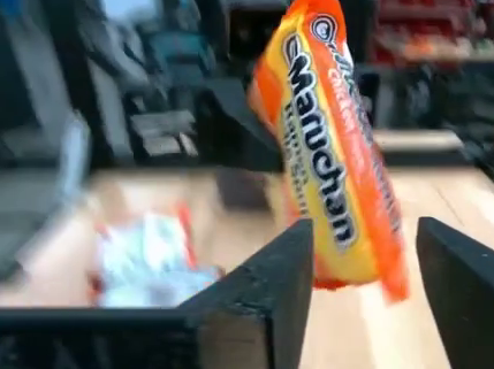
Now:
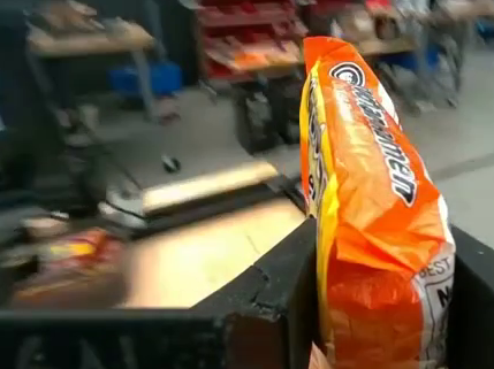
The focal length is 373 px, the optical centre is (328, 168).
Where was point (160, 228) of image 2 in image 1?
hidden
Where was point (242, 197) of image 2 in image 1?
[431, 157]
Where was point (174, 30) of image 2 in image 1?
[350, 14]
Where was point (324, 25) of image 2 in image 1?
out of view
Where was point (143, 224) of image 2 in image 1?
hidden
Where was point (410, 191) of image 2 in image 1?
moved
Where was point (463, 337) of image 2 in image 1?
on the gripper
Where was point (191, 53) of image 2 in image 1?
[361, 38]
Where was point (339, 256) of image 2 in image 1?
moved
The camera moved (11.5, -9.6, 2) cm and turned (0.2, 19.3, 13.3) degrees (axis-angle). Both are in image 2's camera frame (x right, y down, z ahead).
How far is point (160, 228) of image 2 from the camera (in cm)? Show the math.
Match in image 1: hidden, so can't triangulate
Depth by eye ≈ 66.9 cm
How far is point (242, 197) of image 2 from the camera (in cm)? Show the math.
Match in image 1: (431, 157)
Lens distortion: small
Without the rotation = (431, 157) rotated by (-0.2, -19.3, -13.3) degrees = (299, 150)
Parallax in x = 299 - 242 = 57 px
Pixels from centre = 299 - 328 = -29 px
Depth = (focal length × move right - pixels from centre × move ahead) / parallax = (373 × 11.5 - (-29) × 2) / 57 = (4289.5 - (-58)) / 57 = 4347.5 / 57 = 76.3 cm
